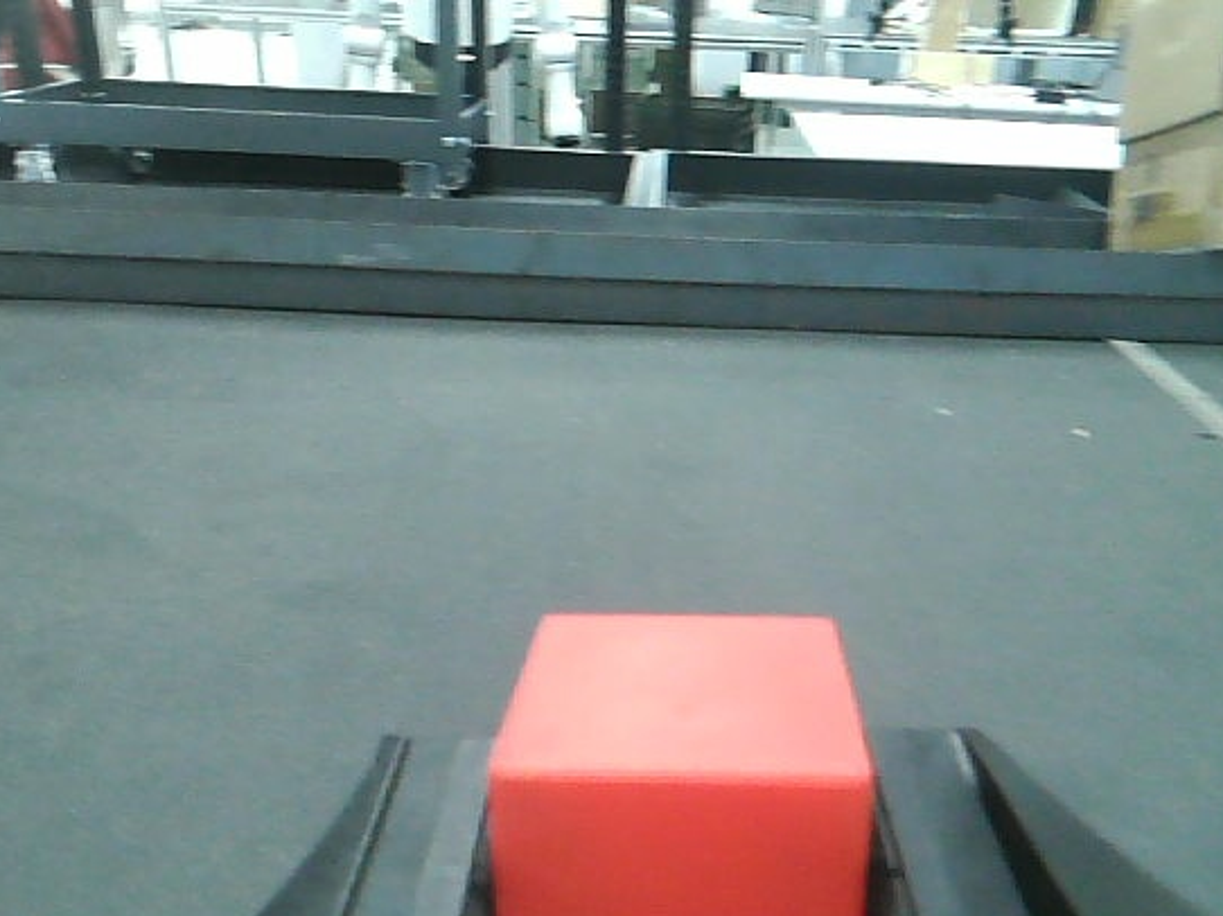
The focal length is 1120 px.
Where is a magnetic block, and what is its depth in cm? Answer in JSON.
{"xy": [684, 856], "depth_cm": 9.7}
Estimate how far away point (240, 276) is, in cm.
96.1
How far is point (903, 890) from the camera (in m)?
0.089
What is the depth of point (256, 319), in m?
0.952
